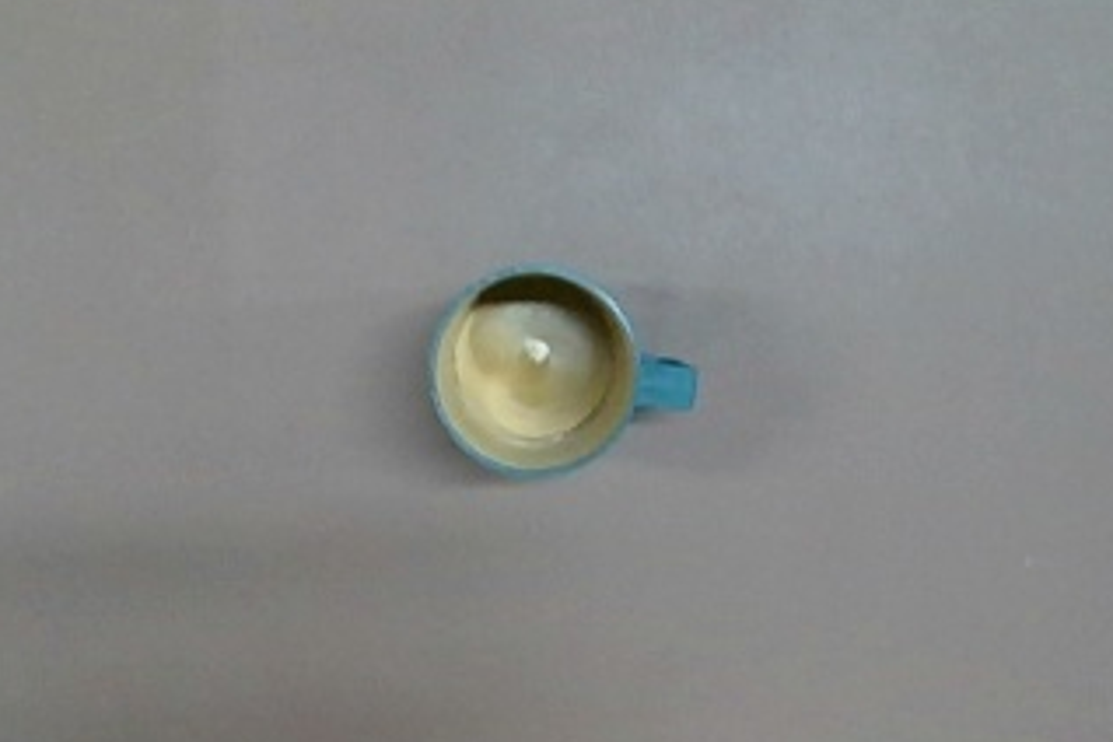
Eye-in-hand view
Would the cup go between two walls 4 cm apart? Return a boolean. False
